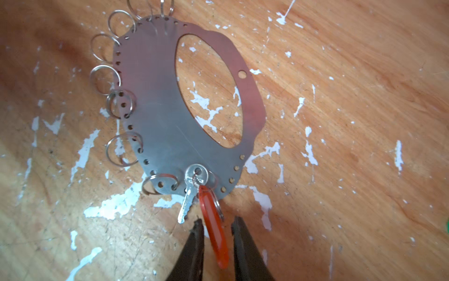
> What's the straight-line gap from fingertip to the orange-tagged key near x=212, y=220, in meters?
0.006
